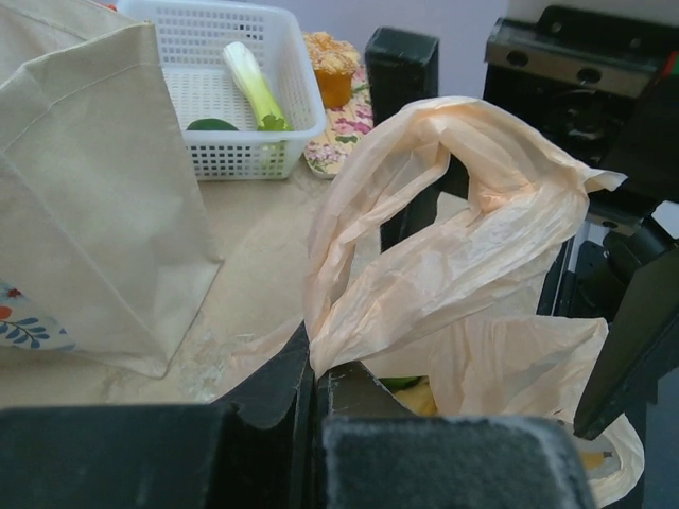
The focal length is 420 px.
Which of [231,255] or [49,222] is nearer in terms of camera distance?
[49,222]

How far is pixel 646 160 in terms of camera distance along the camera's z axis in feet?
0.420

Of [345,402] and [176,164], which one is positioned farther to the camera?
[176,164]

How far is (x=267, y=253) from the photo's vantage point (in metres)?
0.495

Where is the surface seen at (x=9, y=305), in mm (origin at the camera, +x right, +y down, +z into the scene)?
(-231, 33, 280)

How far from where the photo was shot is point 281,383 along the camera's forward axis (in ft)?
0.284

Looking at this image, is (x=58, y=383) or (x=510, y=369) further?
(x=58, y=383)

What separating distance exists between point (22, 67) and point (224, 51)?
1.605 ft

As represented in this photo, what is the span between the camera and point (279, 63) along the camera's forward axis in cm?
67.3

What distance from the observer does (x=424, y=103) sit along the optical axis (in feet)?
0.292

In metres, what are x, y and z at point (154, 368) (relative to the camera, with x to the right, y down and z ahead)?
(-0.180, 0.104, 0.385)

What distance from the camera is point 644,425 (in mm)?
433

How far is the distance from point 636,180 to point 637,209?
3.2cm

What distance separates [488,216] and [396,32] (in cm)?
6.6

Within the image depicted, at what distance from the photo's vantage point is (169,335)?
39.8 centimetres

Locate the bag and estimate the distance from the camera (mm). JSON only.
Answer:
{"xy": [467, 244], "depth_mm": 91}

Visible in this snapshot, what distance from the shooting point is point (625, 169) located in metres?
0.135

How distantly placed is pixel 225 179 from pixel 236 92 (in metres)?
0.211

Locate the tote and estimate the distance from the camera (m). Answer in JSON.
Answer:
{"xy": [96, 180], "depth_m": 0.283}
